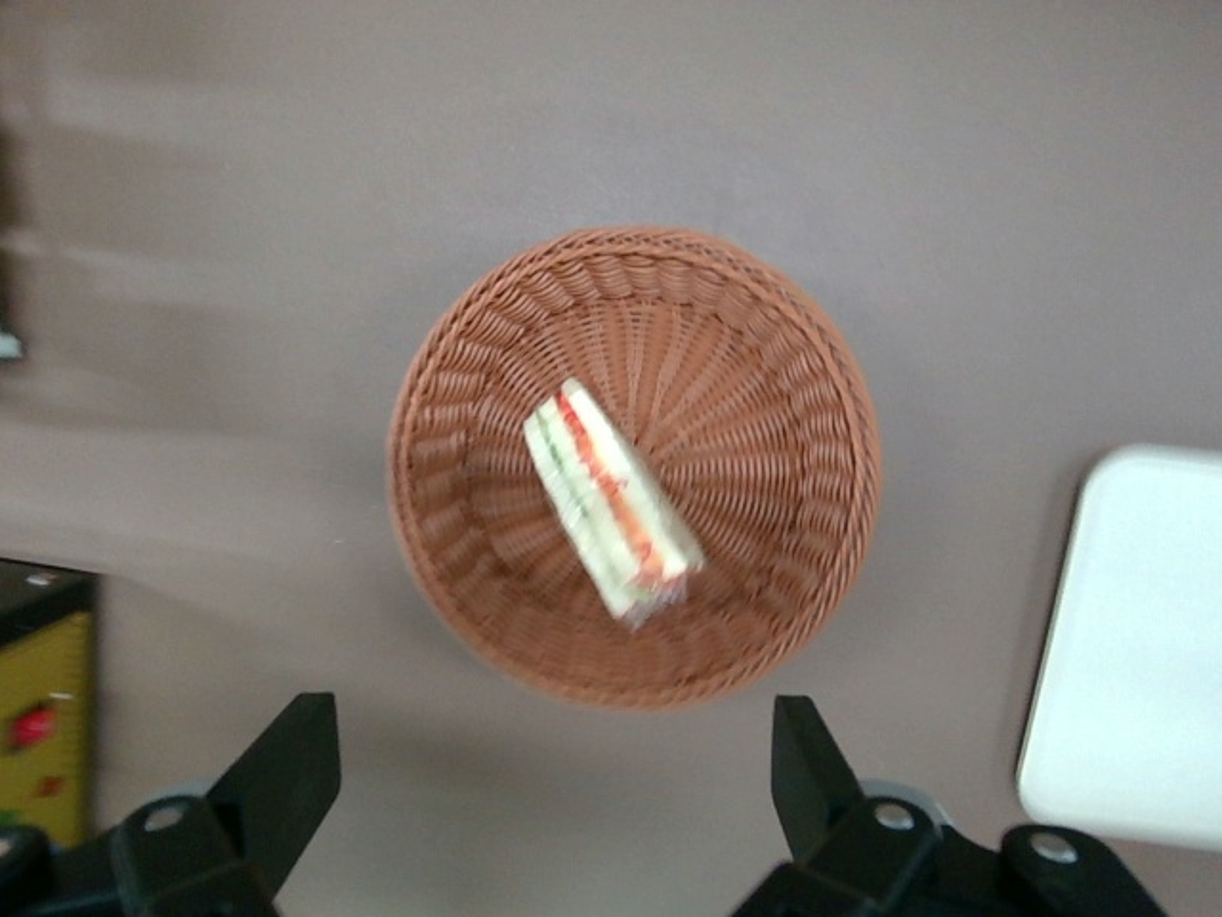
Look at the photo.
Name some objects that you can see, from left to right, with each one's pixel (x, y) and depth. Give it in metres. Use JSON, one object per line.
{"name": "yellow black box", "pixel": [48, 616], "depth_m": 0.480}
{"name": "wrapped sandwich", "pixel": [621, 526], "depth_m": 0.395}
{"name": "brown wicker basket", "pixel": [747, 404], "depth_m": 0.469}
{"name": "white plastic tray", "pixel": [1123, 738], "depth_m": 0.508}

